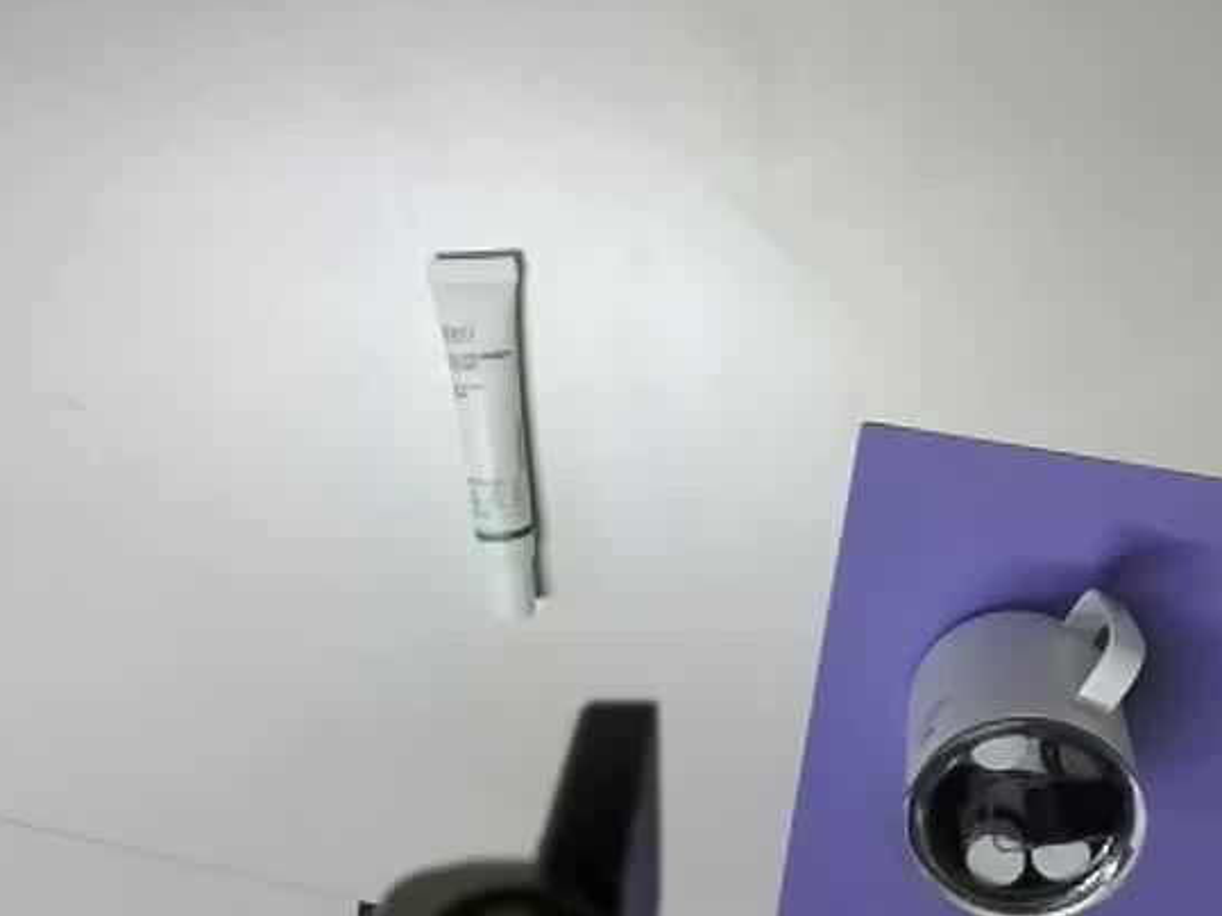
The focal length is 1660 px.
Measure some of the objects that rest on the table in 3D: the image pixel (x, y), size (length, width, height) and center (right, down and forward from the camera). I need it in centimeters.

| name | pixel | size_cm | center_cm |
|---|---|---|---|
| white tube | [477, 295] | [14.0, 3.0, 2.0] | [-4.6, -0.5, 65.8] |

